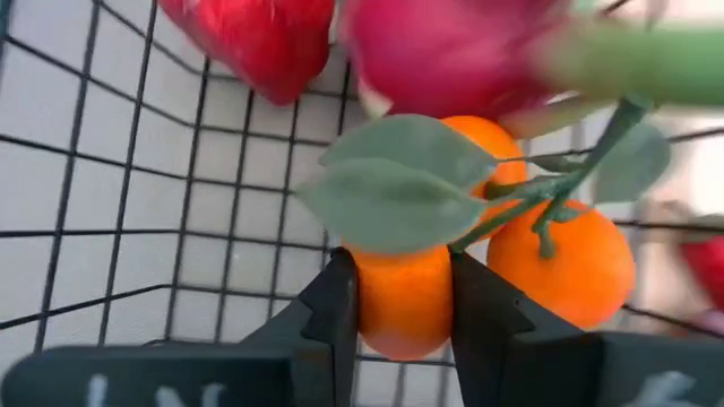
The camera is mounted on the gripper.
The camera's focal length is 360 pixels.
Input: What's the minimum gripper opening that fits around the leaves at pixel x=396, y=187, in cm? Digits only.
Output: 2.3
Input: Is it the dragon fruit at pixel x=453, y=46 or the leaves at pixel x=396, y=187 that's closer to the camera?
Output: leaves
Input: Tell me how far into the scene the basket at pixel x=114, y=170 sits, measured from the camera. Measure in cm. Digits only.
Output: 18.5
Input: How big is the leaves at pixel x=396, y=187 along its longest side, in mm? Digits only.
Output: 42
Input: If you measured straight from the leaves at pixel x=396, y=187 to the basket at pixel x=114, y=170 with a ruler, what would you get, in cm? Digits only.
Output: 16.4
